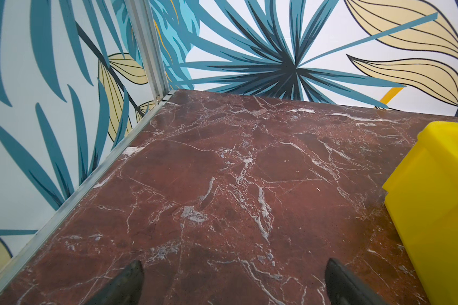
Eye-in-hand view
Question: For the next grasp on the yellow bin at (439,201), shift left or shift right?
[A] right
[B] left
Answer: [A] right

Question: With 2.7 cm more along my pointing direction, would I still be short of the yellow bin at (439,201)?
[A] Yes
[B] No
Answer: [A] Yes

